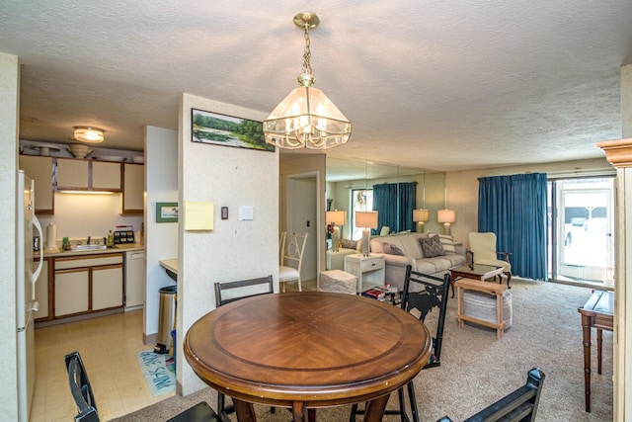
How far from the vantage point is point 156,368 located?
2658mm

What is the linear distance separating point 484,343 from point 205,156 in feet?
10.8

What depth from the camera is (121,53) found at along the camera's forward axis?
66.6 inches

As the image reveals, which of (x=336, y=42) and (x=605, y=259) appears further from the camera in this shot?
(x=605, y=259)

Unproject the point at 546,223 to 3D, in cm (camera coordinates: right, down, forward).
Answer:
(446, 25, 579)

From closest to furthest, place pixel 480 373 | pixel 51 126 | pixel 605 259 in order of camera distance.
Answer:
pixel 480 373
pixel 51 126
pixel 605 259

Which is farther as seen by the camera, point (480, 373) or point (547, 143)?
point (547, 143)

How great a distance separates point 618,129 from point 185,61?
4.46 meters

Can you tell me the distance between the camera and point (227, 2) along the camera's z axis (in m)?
1.26

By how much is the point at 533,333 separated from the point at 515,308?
38.3 inches

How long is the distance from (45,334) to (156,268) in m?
1.48

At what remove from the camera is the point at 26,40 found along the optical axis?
1.55 meters

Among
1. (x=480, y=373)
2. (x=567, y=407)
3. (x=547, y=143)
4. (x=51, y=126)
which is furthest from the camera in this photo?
(x=547, y=143)

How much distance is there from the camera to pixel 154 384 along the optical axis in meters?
2.41

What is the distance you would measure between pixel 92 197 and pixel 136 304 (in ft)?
5.43

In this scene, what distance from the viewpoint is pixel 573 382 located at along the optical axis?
2.43 meters

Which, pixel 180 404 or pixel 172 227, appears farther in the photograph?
pixel 172 227

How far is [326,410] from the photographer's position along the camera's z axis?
6.88ft

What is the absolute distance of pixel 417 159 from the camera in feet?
17.6

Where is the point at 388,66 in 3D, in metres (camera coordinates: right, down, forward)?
(0.45, -0.89, 1.85)

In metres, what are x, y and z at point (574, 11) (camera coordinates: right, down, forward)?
(1.14, -0.88, 1.32)

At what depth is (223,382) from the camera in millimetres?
1040

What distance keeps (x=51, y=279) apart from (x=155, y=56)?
3.23 meters
